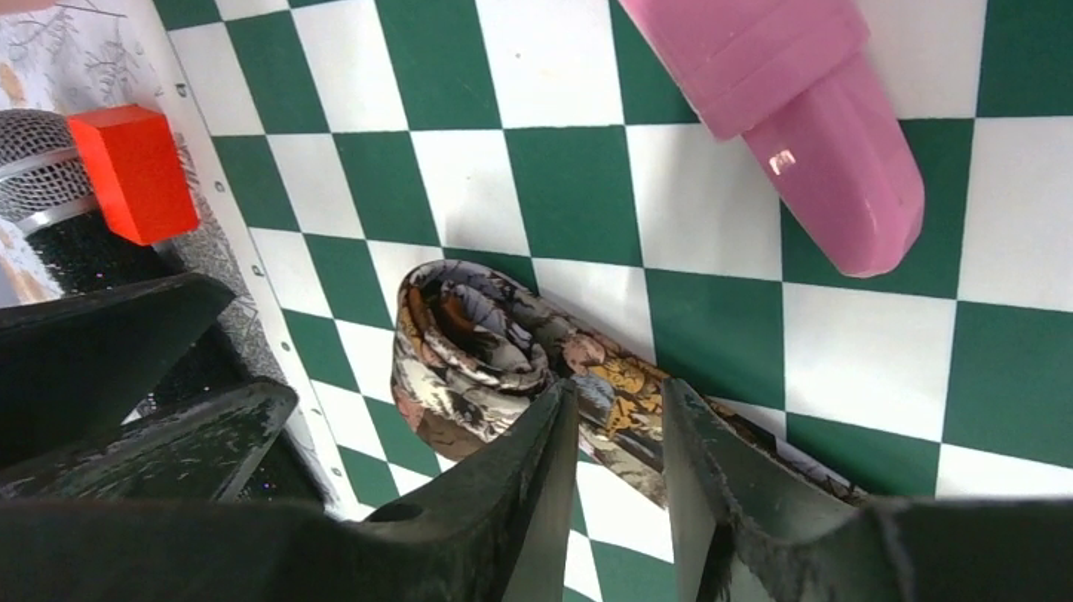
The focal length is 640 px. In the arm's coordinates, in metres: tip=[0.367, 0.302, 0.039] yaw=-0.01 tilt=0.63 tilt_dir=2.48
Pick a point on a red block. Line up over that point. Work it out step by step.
Red block: at (123, 141)
Going straight down, the gripper lands at: (678, 331)
Error right in the image ≈ -0.231 m
Error up in the image ≈ 0.029 m
Image right, in the arm's axes = (cos(yaw), sin(yaw)) = (cos(-0.01), sin(-0.01)) = (1.000, -0.010)
Image up, in the arm's axes = (-sin(yaw), cos(yaw)) = (0.010, 1.000)
Move = error right · image right + error up · image up = -0.231 · (1.000, -0.010) + 0.029 · (0.010, 1.000) = (-0.231, 0.031) m
New position = tip + move = (0.367, 0.302) + (-0.231, 0.031) = (0.136, 0.333) m
Length of the move = √((-0.231)² + 0.031²) = 0.233 m
Lined up before moving (within 0.02 m)? 0.233 ≥ 0.02, so no
